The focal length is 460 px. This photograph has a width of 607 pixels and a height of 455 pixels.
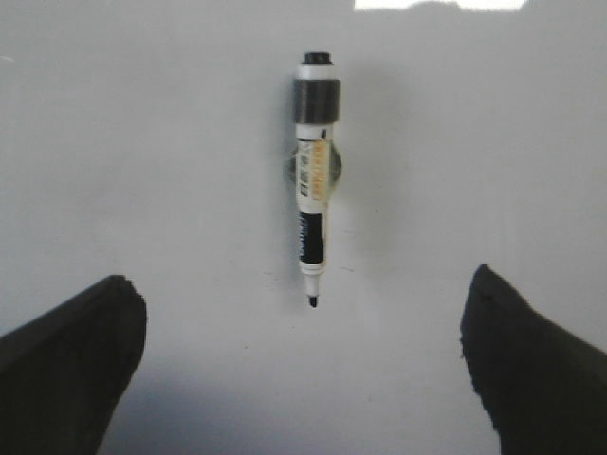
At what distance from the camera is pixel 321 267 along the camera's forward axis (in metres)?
0.25

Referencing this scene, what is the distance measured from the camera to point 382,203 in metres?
0.27

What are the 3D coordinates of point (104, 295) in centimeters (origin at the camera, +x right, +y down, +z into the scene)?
(-4.0, 1.8, 9.3)

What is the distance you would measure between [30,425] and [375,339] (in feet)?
0.83

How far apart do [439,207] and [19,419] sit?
0.24 m

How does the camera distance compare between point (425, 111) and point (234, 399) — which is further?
point (234, 399)

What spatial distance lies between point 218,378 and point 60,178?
0.16m

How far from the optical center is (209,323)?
29.9 centimetres

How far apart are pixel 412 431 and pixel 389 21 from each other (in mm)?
269

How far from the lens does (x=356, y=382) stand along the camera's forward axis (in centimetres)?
31.4

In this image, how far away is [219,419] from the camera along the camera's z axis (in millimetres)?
329

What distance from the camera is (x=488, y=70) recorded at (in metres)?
0.25

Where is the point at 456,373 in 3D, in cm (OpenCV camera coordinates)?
(10.0, 11.0, 30.9)

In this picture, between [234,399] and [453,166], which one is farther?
[234,399]

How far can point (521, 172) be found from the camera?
0.26 meters

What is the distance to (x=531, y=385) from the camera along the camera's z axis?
8.0cm

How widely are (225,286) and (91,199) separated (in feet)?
0.31

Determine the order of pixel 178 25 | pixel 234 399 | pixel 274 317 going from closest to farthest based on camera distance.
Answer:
1. pixel 178 25
2. pixel 274 317
3. pixel 234 399

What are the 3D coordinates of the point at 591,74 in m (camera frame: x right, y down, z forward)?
(0.151, -0.070, 0.247)

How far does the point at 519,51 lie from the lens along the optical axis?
244 millimetres

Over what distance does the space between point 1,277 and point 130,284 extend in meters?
0.24

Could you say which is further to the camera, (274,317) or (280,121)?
(274,317)

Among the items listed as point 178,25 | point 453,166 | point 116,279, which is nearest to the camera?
point 116,279
